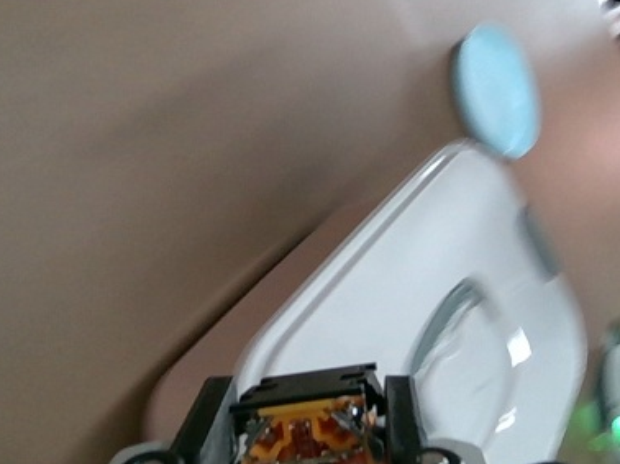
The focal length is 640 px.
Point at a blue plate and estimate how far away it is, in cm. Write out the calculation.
Pixel: (496, 87)
Endpoints: (482, 23), (509, 156)
Size in the image = √((509 - 482)² + (156 - 23)²) = 136 px
Real size ≈ 18.7 cm
Distance from the camera = focal length × real size / size in the image = 640 × 18.7 / 136 = 88.0 cm
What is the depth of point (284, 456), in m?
0.143
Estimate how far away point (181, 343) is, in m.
0.449
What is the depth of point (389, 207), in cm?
41.7
